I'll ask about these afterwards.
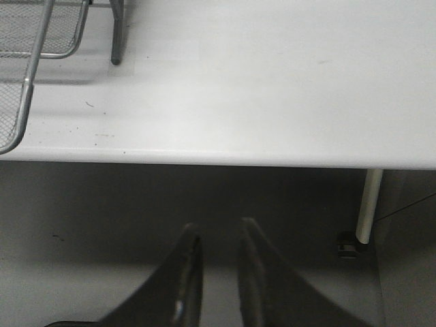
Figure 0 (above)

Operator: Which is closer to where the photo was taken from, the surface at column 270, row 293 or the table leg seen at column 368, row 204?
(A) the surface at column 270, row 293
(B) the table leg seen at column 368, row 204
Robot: (A)
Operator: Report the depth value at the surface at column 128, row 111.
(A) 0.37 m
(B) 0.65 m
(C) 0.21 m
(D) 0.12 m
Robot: (A)
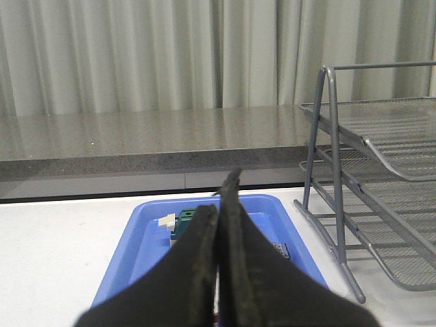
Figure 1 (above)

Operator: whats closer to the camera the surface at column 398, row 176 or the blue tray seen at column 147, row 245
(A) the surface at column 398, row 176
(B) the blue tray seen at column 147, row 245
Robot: (A)
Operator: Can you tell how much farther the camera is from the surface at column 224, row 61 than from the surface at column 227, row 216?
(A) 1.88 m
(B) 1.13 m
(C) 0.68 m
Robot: (B)
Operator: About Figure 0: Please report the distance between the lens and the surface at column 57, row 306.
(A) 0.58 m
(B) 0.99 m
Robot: (B)
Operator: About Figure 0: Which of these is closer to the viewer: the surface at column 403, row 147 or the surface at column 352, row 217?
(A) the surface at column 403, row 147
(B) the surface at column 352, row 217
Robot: (A)
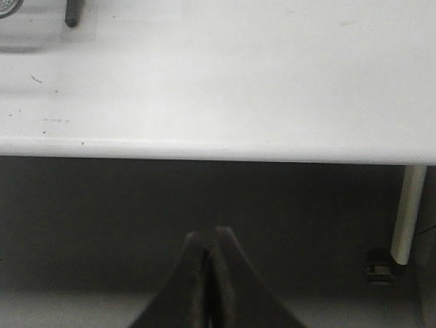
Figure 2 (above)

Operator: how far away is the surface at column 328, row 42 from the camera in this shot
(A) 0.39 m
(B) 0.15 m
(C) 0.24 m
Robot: (A)
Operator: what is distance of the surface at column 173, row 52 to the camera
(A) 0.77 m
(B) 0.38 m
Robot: (B)
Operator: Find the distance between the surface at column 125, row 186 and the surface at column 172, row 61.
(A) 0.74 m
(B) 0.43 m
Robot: (A)
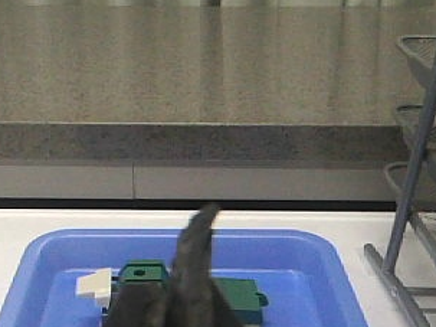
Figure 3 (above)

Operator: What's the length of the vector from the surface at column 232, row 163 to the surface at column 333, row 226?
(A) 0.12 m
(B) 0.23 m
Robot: (A)
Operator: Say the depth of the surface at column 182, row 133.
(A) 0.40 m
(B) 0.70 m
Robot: (B)
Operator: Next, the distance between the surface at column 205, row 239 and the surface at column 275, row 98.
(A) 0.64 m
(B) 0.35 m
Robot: (A)
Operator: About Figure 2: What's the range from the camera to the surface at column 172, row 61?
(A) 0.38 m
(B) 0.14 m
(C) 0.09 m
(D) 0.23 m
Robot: (A)
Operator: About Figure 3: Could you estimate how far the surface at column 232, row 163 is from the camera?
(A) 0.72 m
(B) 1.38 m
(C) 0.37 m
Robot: (A)
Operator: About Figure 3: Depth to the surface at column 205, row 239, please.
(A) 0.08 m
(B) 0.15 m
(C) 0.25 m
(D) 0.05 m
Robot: (B)
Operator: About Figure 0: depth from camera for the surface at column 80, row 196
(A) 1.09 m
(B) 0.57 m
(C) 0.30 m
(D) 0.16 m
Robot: (A)
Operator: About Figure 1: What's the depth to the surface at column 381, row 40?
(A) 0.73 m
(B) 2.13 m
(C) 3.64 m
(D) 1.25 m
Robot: (D)
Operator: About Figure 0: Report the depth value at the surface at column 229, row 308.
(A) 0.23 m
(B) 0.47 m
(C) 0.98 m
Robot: (C)
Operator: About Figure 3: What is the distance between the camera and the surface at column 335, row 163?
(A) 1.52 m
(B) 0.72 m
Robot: (B)
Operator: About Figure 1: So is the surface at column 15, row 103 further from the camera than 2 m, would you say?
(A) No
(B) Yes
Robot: (A)
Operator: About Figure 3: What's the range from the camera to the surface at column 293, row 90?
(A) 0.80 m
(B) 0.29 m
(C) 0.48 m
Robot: (A)
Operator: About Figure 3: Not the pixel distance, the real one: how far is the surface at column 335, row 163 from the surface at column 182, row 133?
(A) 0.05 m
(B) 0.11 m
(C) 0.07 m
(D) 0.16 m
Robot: (D)
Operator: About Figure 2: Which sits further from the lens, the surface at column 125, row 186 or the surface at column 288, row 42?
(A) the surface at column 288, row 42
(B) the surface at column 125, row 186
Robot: (B)
